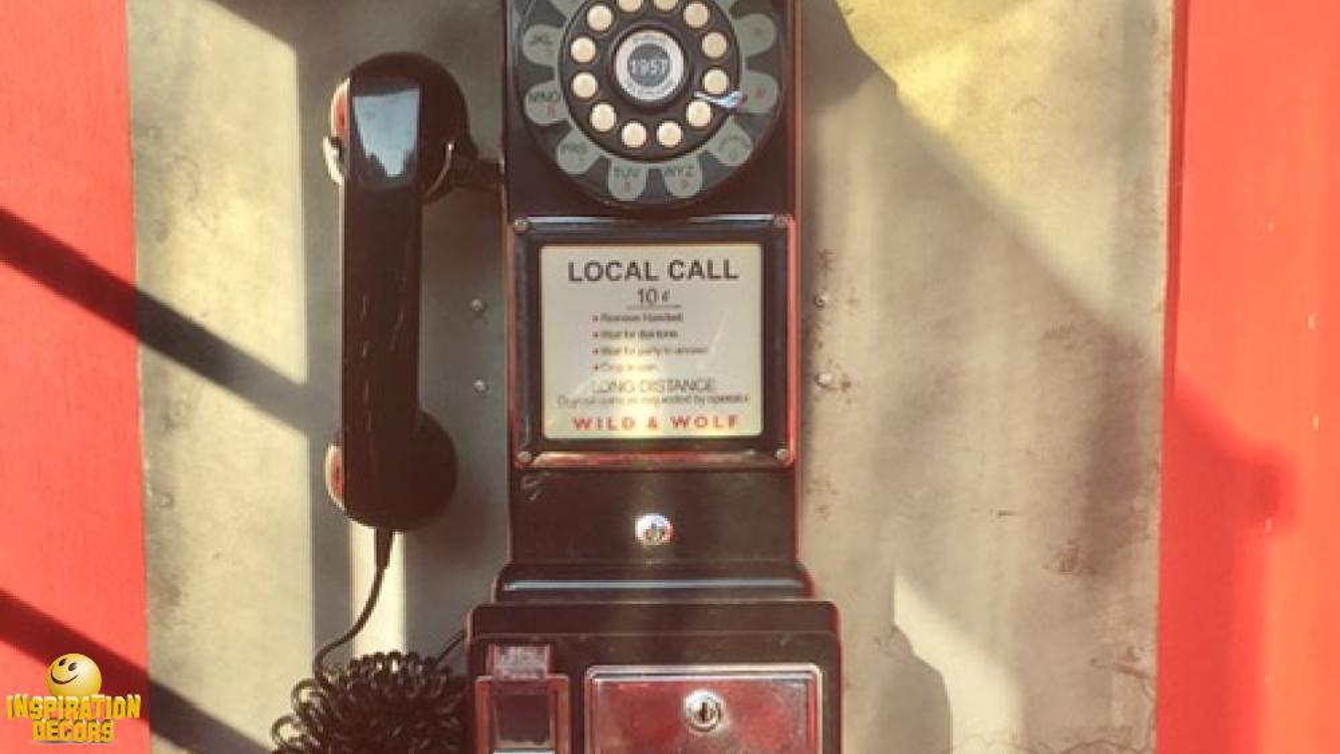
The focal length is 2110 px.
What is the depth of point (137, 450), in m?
1.124
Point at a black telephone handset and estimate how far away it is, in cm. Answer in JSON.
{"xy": [383, 283], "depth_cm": 94.4}
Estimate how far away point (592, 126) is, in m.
0.921
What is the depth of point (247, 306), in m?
1.115
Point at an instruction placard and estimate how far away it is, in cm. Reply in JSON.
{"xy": [653, 340], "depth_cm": 93.5}
